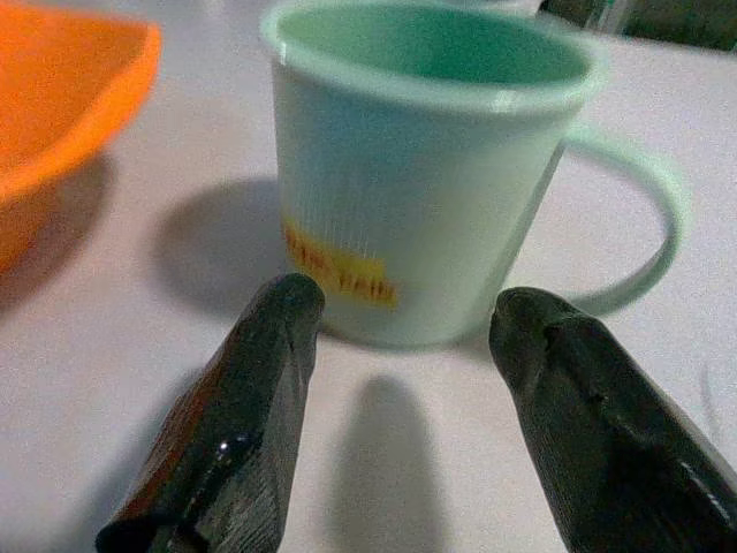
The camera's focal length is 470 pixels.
Report the point-to-point distance between the spot at [556, 447] and the spot at [377, 192].
Options: 12 cm | 6 cm

6 cm

Report the point-to-point distance between the spot at [363, 423] and the spot at [90, 345].
Options: 17 cm | 9 cm

9 cm

Report the point-to-point distance between the spot at [401, 148] and the spot at [530, 296].
Options: 10 cm | 6 cm | 3 cm | 4 cm

4 cm

